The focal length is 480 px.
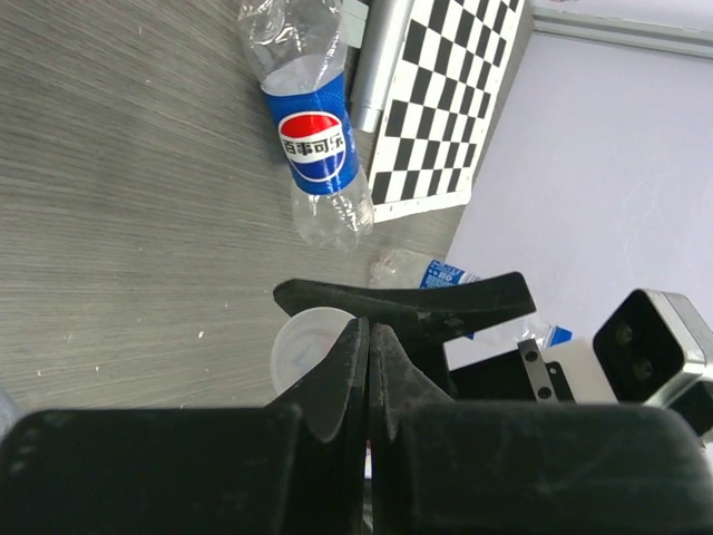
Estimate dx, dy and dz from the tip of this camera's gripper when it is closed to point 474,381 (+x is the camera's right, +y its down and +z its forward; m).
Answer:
(0.055, 0.037, 0.084)

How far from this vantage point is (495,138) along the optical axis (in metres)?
0.811

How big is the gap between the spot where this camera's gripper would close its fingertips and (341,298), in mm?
60

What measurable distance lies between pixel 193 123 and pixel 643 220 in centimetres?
67.7

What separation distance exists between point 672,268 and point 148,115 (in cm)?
72.4

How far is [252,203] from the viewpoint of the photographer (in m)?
0.362

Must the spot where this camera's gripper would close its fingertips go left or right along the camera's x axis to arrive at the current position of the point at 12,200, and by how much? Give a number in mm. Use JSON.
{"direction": "left", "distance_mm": 161}

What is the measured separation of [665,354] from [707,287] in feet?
2.024

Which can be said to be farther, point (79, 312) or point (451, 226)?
point (451, 226)

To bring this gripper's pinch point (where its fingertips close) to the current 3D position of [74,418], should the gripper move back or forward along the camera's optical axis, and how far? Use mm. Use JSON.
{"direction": "back", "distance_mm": 115}

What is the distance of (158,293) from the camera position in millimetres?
318

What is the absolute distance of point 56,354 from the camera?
272mm

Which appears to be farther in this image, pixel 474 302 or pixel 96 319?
pixel 96 319

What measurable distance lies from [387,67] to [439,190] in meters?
0.295

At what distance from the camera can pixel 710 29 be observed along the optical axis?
2.164ft

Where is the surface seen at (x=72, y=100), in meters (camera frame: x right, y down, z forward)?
(-0.134, -0.079, 0.232)

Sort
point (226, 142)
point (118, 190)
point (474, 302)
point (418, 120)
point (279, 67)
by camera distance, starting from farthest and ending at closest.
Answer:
1. point (418, 120)
2. point (226, 142)
3. point (279, 67)
4. point (118, 190)
5. point (474, 302)

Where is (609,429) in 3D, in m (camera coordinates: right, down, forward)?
(0.018, 0.011, 0.032)

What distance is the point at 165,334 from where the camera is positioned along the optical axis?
33.6 centimetres

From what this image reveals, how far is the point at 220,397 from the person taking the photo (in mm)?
418

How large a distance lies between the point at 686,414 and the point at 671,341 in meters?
0.030

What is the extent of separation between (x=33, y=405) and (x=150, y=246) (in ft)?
0.352

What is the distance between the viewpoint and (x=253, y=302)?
0.408m

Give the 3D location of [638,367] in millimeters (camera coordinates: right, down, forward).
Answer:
(120, 43, 199)

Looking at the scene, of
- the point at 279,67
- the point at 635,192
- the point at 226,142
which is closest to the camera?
the point at 279,67

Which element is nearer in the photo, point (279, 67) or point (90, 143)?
point (90, 143)

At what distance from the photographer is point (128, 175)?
270 mm
